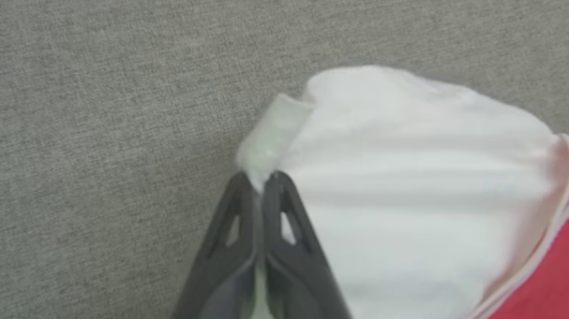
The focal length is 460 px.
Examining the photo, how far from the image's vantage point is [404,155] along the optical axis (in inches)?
6.23

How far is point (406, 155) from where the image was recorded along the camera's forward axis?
0.520 ft

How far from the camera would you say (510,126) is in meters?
0.183

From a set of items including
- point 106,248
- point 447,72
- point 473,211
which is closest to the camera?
point 106,248

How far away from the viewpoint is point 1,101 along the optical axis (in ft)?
0.490

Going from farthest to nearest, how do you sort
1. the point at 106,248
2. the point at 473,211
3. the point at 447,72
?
1. the point at 447,72
2. the point at 473,211
3. the point at 106,248

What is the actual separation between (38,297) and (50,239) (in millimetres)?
19

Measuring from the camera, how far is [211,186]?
0.530 feet

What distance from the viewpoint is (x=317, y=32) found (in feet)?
0.620

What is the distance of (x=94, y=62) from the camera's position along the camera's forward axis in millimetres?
161

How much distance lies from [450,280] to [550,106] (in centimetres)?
10.2

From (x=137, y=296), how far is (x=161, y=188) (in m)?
0.037

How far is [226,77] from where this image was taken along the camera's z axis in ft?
0.568

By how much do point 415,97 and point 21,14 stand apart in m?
0.146

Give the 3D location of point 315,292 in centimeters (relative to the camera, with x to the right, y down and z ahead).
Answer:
(0.5, 2.1, 7.4)

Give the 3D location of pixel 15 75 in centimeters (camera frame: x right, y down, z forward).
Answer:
(-9.5, -3.0, 15.3)

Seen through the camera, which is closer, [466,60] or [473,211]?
[473,211]

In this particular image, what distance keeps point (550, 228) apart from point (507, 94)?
59 millimetres

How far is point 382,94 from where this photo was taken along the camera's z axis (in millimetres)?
159

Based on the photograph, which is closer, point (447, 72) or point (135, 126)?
point (135, 126)

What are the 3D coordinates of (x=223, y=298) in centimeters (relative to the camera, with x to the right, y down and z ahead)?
(-1.0, 2.2, 7.2)

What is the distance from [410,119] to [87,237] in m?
0.117

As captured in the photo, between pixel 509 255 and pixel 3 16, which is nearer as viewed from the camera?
pixel 3 16
